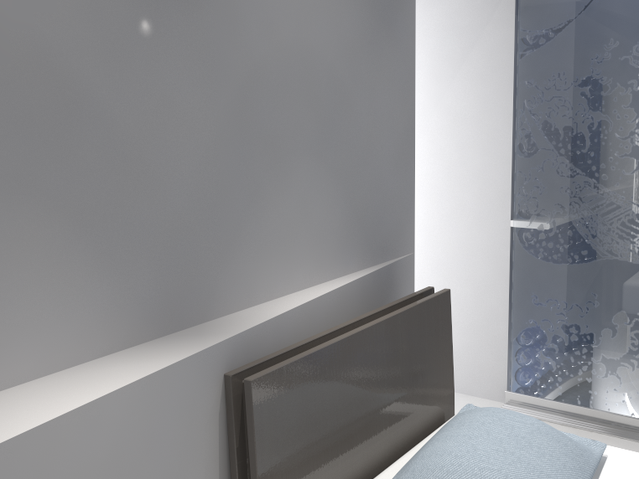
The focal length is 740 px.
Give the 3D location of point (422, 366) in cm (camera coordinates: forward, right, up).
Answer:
(233, 32, -39)

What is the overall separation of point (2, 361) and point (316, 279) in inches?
40.3

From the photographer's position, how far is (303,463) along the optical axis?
1828 mm

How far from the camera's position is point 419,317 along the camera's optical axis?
2.31 metres

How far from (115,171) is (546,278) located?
7.85ft

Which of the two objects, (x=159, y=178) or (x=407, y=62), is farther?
(x=407, y=62)

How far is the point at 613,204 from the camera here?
3.21 meters

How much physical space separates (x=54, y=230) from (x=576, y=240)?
250 cm

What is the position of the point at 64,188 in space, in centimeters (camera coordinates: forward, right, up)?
(147, -51, 10)

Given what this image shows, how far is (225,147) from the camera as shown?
1.84 meters

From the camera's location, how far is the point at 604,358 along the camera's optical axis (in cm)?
333

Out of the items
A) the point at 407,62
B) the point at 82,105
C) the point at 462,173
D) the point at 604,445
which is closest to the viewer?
the point at 82,105

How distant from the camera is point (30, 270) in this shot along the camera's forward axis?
142 centimetres

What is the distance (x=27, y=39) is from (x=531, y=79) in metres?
2.49

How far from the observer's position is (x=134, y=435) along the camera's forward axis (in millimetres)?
1446

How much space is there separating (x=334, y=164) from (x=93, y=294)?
0.93 metres

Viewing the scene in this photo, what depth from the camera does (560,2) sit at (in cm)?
320

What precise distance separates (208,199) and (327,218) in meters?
0.52

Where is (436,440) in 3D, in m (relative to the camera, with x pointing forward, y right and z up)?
(1.94, 0.30, -0.52)

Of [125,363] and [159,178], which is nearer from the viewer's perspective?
[125,363]

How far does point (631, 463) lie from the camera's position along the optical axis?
83.1 inches

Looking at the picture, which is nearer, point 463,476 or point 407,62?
point 463,476

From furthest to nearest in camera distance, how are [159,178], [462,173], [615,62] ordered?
1. [462,173]
2. [615,62]
3. [159,178]
